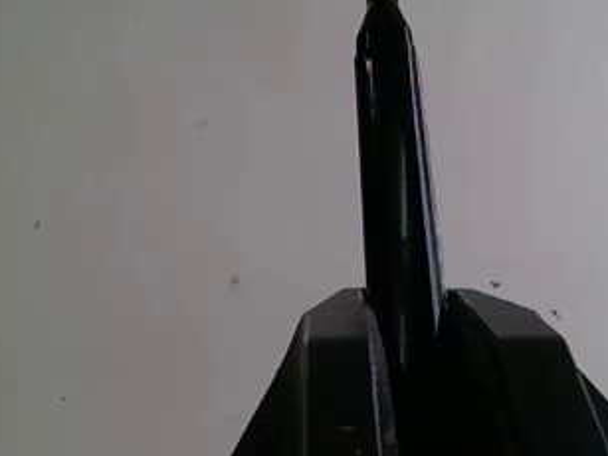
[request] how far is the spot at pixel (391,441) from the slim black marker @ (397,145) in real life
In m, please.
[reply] The distance is about 0.04 meters.
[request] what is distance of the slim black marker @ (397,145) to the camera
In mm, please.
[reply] 97 millimeters, roughly.
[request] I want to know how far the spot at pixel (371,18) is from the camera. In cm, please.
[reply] Depth: 11 centimeters.
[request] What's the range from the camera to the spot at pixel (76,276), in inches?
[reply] I'd estimate 8 inches.
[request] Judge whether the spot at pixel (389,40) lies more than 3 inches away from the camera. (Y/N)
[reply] Y
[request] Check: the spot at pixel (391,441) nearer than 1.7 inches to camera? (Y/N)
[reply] N
